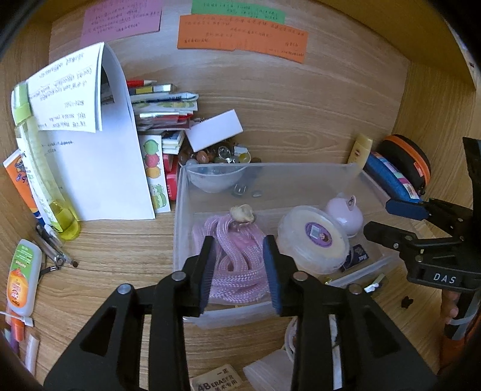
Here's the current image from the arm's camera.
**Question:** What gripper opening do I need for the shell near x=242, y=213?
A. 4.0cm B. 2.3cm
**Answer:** B.

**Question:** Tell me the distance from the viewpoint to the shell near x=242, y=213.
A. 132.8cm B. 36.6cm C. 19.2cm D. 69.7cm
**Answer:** C.

